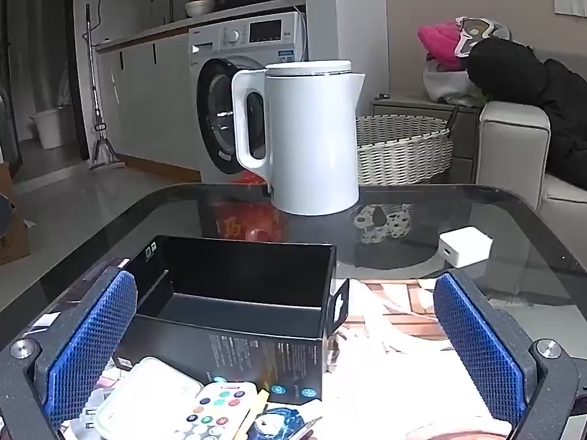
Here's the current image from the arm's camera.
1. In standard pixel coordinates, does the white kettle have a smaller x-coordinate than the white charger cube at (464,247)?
yes
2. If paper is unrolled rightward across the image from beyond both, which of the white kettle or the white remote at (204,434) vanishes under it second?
the white kettle
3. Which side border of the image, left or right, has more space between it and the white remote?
right
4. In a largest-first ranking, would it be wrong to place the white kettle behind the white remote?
yes
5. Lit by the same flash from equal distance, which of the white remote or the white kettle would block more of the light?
the white kettle
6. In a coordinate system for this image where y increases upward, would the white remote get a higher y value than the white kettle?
no
